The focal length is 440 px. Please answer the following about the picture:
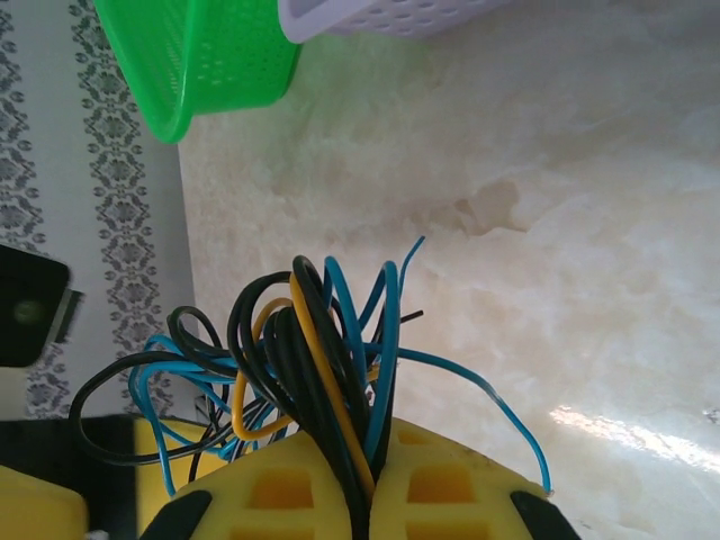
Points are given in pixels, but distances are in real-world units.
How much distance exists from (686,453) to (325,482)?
172 mm

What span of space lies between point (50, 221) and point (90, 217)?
48 mm

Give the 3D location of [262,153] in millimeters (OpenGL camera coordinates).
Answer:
(-92, 114, -417)

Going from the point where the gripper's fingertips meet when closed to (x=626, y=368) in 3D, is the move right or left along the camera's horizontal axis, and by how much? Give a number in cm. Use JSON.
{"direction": "right", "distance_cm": 11.1}

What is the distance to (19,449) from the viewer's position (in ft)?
0.49

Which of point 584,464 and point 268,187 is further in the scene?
point 268,187

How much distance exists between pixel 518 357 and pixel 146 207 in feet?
1.98

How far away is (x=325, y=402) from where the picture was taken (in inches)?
2.90

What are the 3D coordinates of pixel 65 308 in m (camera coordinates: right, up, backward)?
(-0.116, -0.013, -0.173)

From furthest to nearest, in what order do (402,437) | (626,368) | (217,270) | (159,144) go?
(159,144)
(217,270)
(626,368)
(402,437)

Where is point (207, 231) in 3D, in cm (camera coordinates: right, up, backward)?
(-19.5, 5.6, -56.4)

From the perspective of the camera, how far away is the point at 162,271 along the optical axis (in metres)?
0.68

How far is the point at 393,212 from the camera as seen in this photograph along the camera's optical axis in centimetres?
28.4

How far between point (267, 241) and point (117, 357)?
1.226ft

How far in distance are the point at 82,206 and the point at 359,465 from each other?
0.67m

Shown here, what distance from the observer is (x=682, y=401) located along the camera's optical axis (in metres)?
0.17

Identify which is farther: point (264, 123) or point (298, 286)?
point (264, 123)

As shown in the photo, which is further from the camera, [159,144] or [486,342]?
[159,144]

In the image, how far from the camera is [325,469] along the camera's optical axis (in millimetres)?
70

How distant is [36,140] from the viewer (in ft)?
1.87

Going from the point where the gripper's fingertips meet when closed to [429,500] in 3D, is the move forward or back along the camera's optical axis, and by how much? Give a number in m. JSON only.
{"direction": "back", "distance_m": 0.020}

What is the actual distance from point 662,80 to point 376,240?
0.588 ft

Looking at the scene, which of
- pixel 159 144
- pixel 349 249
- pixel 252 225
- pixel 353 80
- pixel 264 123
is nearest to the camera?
pixel 353 80

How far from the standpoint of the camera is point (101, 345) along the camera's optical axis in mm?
633

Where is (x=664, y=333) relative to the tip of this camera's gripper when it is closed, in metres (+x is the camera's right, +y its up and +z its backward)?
(0.118, 0.012, -0.078)

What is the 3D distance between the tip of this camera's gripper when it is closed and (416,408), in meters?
0.21

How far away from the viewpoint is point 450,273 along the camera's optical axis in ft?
0.83
